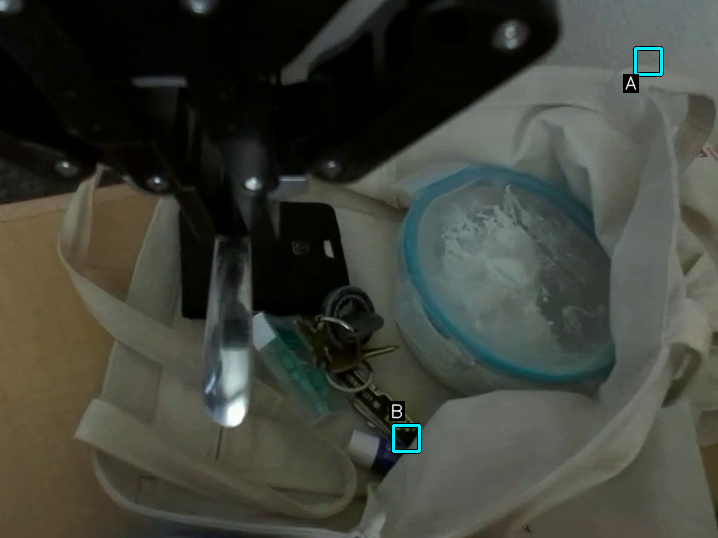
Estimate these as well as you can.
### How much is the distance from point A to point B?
Approx. 43.8cm.

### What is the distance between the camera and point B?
Approx. 34.7cm.

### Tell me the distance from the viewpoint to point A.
Approx. 53.7cm.

